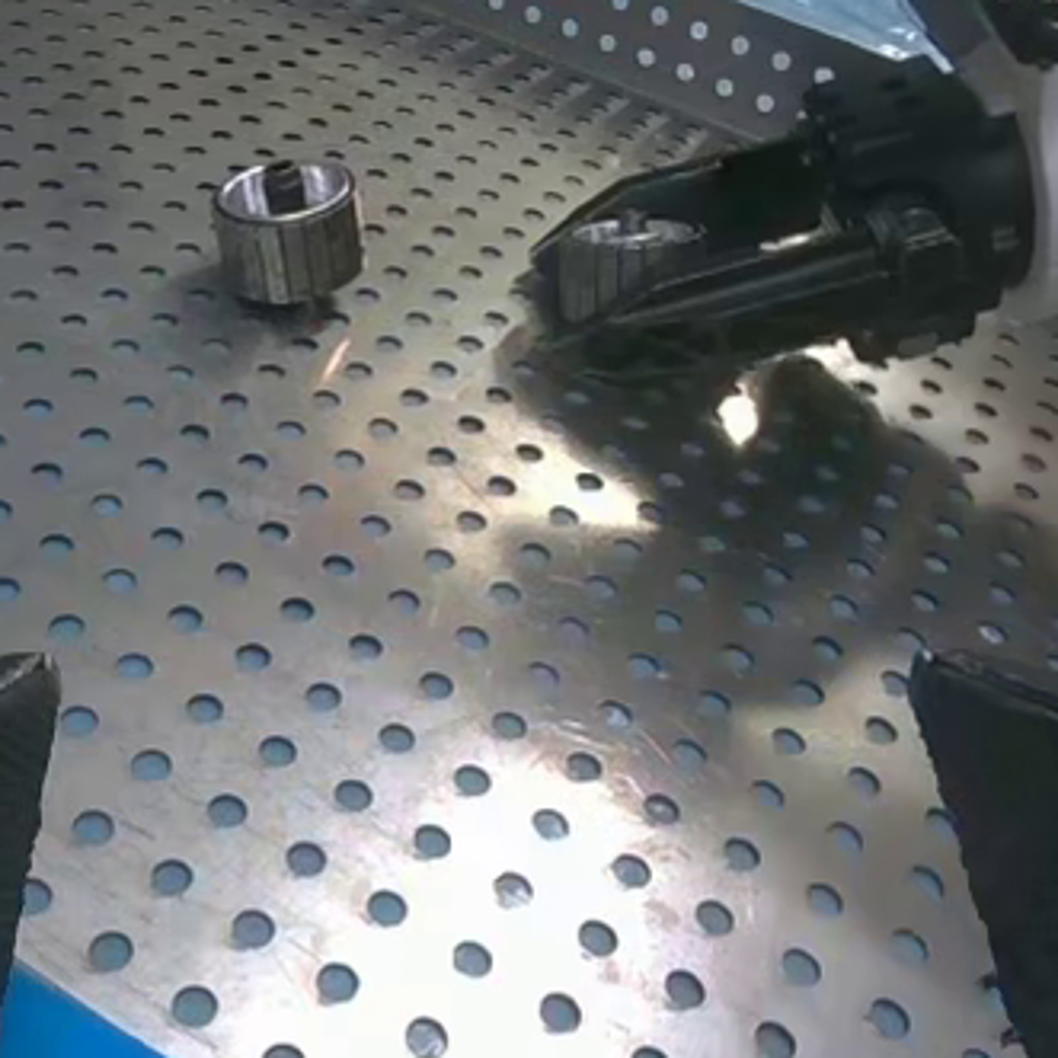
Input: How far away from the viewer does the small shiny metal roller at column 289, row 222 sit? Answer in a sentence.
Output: Measured from the camera, the small shiny metal roller at column 289, row 222 is 30.1 centimeters away.
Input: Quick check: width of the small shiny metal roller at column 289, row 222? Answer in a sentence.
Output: To grasp the small shiny metal roller at column 289, row 222, the gripper must open about 3.6 centimeters.
